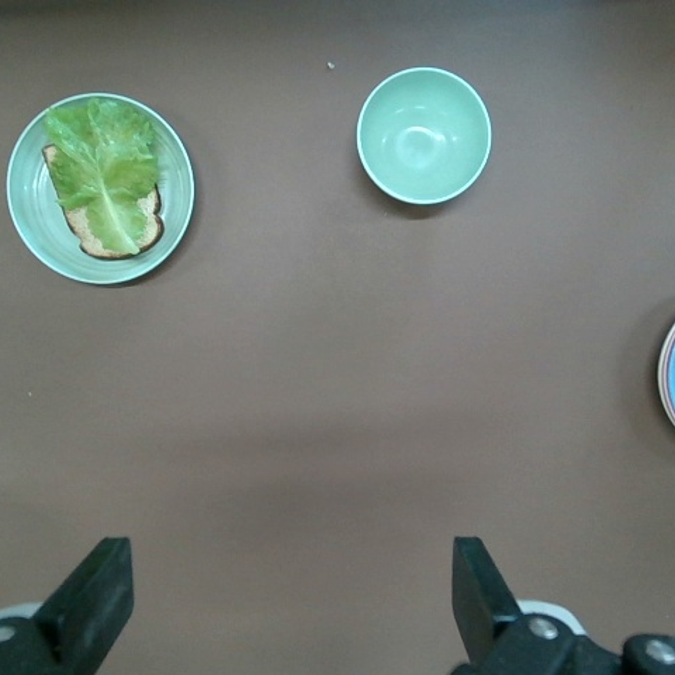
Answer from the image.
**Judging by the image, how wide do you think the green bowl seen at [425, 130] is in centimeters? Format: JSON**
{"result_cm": 13.4}

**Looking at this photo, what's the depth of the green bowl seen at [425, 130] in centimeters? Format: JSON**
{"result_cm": 58.1}

